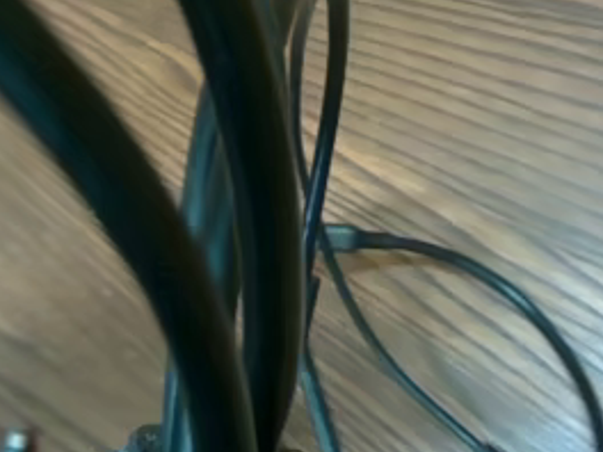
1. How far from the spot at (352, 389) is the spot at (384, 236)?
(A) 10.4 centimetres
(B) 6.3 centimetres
B
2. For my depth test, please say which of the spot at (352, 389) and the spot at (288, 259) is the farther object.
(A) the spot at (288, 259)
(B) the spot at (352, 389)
B
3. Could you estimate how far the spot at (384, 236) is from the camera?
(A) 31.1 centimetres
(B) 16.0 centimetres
A
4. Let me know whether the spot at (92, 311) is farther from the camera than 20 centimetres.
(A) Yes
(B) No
A
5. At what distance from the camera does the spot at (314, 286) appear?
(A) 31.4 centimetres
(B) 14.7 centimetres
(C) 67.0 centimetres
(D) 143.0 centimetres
A
